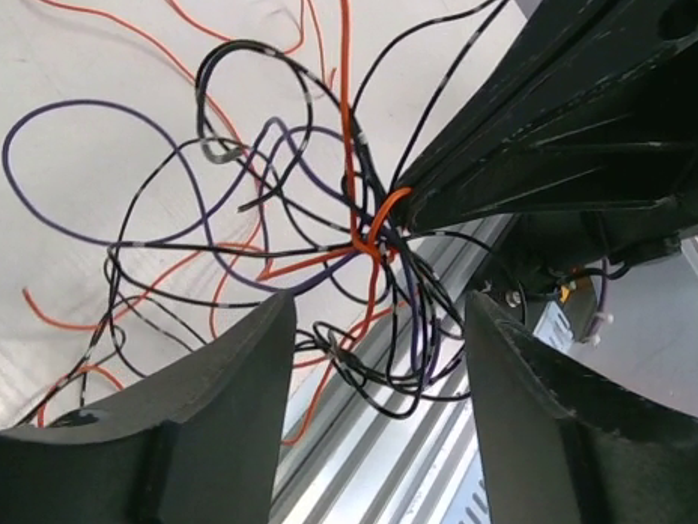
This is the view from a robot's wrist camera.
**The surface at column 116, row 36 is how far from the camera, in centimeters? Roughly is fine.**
33

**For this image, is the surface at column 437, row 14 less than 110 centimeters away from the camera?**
Yes.

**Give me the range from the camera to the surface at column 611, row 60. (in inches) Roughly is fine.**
5

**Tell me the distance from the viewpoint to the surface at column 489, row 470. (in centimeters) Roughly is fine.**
11

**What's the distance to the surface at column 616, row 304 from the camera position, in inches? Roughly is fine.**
23

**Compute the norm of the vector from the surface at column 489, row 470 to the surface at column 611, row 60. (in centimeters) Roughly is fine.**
9

